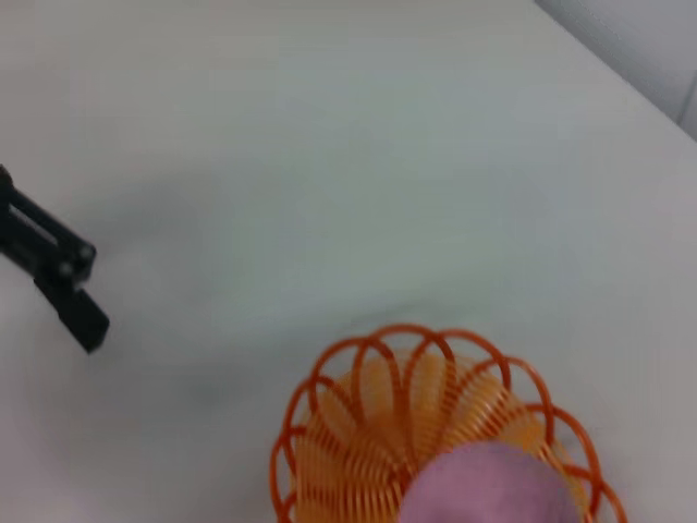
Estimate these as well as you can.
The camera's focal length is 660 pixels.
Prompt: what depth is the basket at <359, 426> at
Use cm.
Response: Approx. 29.9cm

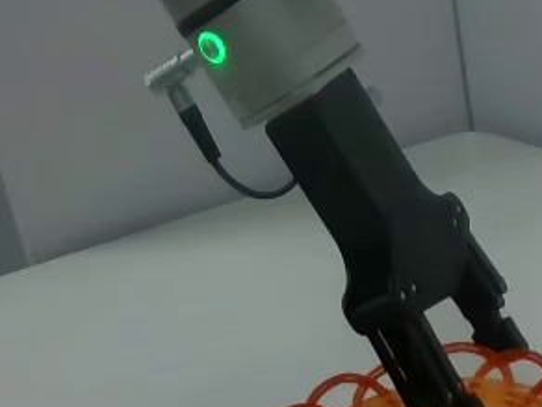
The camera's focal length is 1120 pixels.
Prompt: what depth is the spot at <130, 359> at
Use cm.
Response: Approx. 66.0cm

